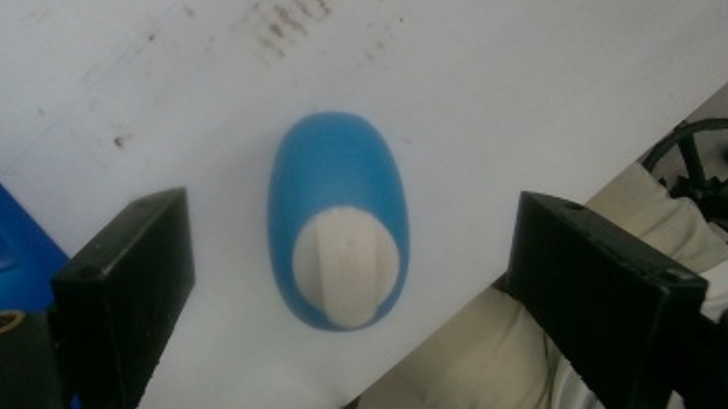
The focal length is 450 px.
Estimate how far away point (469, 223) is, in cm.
32.6
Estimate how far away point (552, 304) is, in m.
0.090
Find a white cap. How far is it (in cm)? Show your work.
Position in the image: (345, 264)
Edges: (301, 232), (389, 295)
Apparent size = sqrt((389 - 301)^2 + (295 - 232)^2) = 108 px
Physical size: about 3.3 cm
Depth = focal length * physical size / apparent size = 450 * 3.3 / 108 = 13.8 cm
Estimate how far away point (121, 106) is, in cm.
31.3
